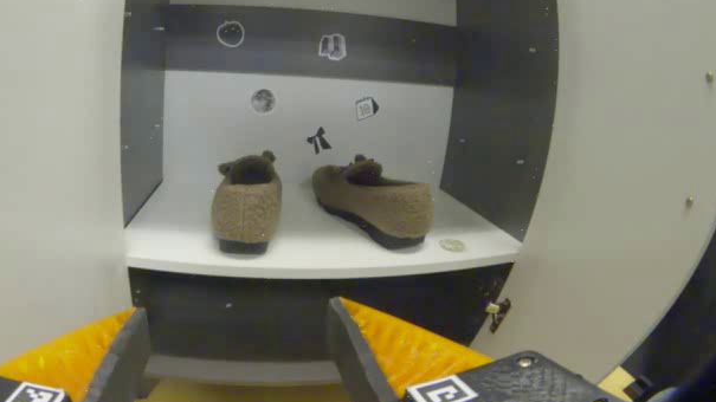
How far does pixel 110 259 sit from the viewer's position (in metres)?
0.29

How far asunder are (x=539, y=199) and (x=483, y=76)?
0.25 meters

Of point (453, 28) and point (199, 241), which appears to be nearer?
point (199, 241)

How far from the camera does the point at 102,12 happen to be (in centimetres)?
19.9

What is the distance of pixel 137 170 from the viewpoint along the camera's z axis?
0.42 metres

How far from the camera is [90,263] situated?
0.24m

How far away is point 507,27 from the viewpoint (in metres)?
0.49

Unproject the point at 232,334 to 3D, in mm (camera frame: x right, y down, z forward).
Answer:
(-179, 252, 558)

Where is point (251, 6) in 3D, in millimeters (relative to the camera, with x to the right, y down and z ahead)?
(-153, -348, 506)

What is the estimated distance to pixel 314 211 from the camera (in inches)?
21.54

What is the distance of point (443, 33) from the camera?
1.990 ft

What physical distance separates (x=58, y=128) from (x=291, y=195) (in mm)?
431

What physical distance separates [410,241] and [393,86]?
31.7 centimetres

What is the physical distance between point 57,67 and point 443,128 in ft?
2.02

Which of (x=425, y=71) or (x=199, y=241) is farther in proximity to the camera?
(x=425, y=71)

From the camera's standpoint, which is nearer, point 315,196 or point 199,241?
point 199,241

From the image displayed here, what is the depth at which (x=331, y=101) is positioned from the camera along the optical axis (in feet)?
1.97

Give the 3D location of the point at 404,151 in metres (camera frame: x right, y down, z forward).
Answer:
(0.083, -0.094, 0.667)

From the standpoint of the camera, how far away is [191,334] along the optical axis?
530mm

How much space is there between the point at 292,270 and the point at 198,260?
0.10 metres

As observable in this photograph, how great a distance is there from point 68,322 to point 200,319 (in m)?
0.38
